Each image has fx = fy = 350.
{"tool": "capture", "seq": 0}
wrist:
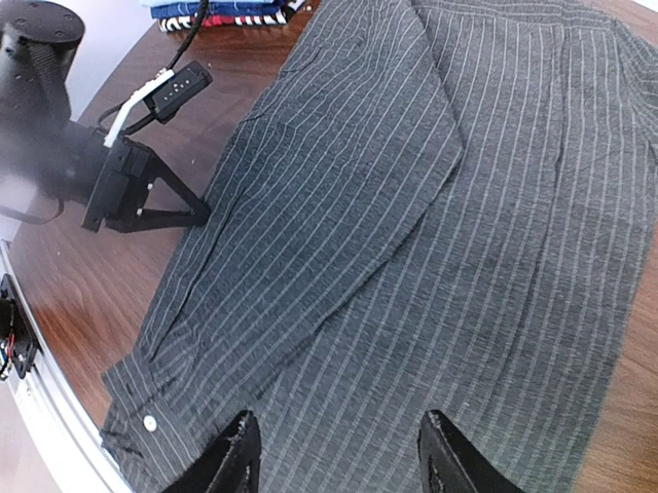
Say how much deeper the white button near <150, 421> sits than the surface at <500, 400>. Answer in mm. 58 millimetres
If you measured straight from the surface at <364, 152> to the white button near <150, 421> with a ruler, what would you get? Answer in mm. 280 millimetres
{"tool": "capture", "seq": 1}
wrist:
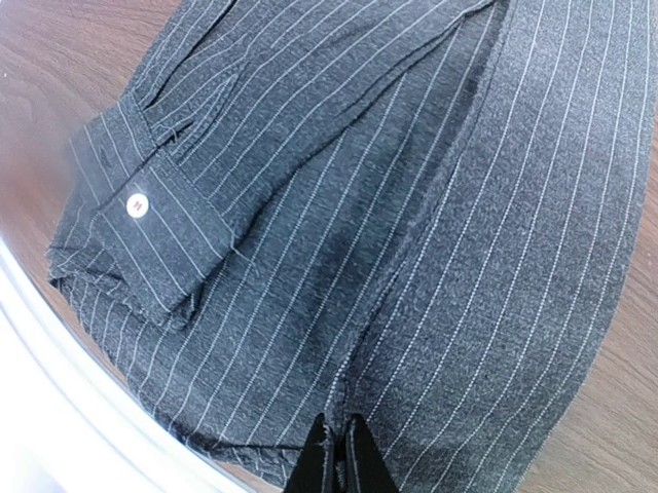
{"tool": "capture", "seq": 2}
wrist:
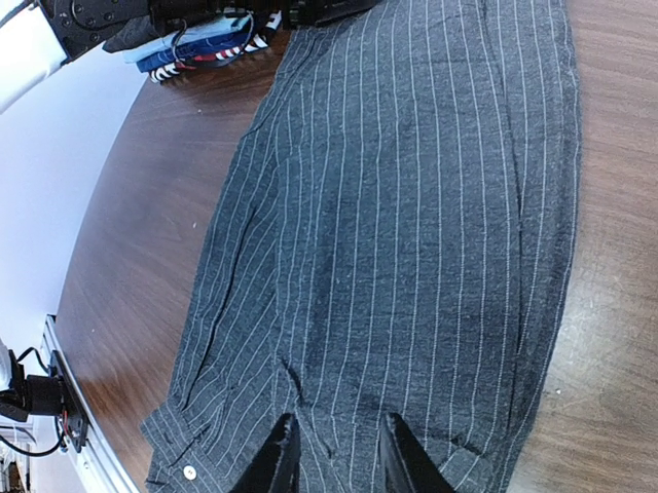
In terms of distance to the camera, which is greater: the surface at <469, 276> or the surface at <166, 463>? the surface at <166, 463>
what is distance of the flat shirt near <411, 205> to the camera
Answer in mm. 184 millimetres
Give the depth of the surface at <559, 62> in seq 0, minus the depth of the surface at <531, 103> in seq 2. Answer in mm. 67 millimetres
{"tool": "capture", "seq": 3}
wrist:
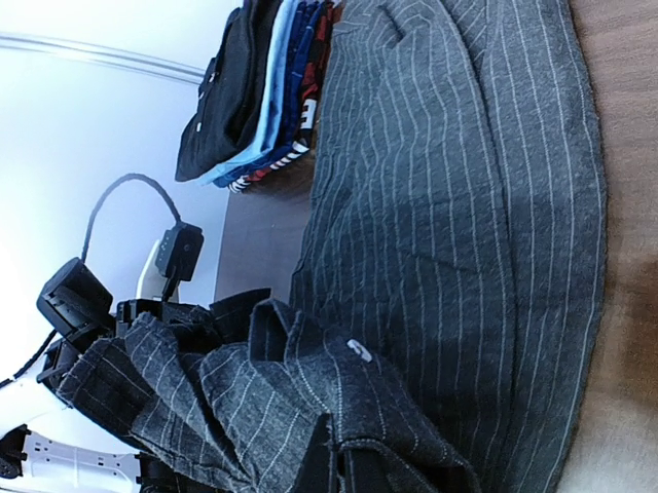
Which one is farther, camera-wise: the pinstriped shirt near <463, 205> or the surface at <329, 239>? the surface at <329, 239>
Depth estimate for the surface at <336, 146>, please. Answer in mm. 289 millimetres
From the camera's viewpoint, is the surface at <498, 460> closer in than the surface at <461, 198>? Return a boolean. true
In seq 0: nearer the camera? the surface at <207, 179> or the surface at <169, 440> the surface at <169, 440>
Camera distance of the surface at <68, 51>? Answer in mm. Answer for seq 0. 141 millimetres
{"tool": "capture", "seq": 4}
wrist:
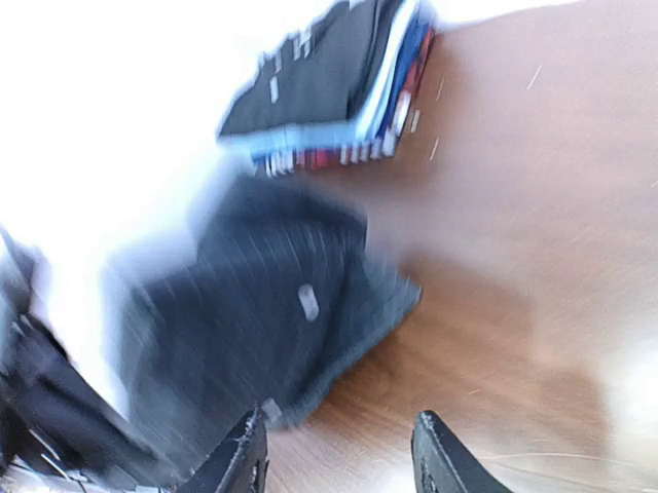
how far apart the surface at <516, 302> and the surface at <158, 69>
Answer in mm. 696 millimetres
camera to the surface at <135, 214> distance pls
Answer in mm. 575 millimetres
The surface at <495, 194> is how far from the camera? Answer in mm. 267 millimetres
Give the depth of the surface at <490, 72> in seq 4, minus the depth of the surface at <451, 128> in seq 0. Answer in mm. 77 millimetres
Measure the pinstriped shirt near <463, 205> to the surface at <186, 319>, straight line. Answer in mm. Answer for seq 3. 222 millimetres
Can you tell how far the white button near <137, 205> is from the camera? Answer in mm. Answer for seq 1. 146 millimetres
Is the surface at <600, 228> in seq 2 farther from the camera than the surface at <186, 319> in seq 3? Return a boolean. false
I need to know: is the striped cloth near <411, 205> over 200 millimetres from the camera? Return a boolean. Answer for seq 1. false
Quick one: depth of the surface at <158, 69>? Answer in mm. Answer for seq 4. 562 millimetres
